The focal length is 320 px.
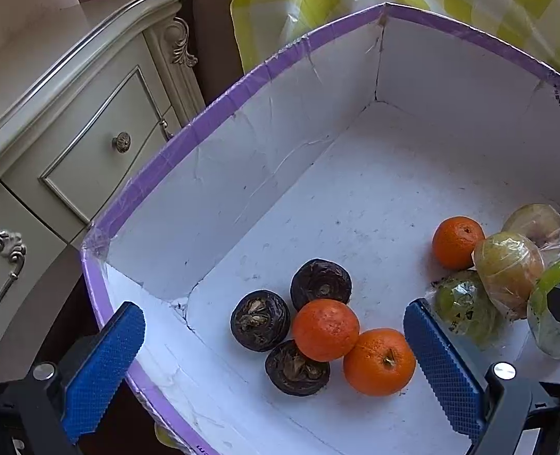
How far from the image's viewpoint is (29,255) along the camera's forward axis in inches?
12.58

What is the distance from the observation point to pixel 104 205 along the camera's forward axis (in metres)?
0.401

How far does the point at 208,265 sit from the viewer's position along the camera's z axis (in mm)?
238

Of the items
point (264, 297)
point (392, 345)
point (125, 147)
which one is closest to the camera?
point (392, 345)

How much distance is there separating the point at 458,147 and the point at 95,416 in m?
0.340

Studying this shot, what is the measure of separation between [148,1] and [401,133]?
0.368m

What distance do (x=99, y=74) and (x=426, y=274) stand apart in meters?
0.414

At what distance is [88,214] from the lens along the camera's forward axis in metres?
0.379

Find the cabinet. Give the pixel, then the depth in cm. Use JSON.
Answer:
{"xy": [30, 162], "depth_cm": 26.8}

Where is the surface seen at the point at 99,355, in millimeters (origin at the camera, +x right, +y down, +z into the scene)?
(-52, 38, 76)

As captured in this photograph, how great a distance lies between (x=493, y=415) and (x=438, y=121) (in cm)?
30.2

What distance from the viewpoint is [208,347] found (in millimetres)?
215

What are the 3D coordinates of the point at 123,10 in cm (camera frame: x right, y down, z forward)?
(-20.4, -28.2, 30.7)

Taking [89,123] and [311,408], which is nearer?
[311,408]

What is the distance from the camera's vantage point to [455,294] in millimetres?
185

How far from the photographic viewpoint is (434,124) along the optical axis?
291 mm

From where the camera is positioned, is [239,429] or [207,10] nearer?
[239,429]

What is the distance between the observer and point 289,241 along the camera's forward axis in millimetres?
251
